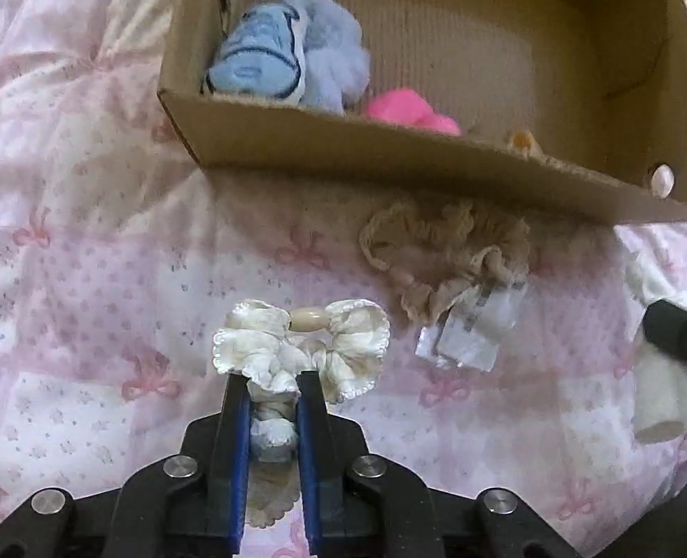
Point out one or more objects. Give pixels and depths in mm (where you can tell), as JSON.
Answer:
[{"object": "cream frilly bow scrunchie", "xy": [302, 347], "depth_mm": 125}, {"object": "cardboard box", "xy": [418, 158], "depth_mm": 153}, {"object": "beige lace scrunchie", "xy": [445, 249]}]

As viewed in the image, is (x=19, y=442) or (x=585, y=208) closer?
(x=19, y=442)

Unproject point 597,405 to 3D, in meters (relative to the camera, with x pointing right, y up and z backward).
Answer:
(0.141, -0.068, -0.200)

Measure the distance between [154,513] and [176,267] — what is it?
12.4 centimetres

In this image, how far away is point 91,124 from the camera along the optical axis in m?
0.169

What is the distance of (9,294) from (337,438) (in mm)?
156

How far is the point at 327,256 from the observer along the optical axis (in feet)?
0.636

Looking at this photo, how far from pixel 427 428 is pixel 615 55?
0.285 m

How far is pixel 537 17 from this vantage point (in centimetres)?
24.5

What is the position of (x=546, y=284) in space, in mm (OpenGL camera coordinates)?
(111, -4, -218)

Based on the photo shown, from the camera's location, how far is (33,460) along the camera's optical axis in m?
0.125

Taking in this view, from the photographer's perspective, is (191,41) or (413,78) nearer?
(191,41)

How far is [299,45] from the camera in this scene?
0.544 feet

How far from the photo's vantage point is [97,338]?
15.4 centimetres

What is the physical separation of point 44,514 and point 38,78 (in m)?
0.237

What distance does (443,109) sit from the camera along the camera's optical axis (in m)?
0.226

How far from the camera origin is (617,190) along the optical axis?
0.150 meters
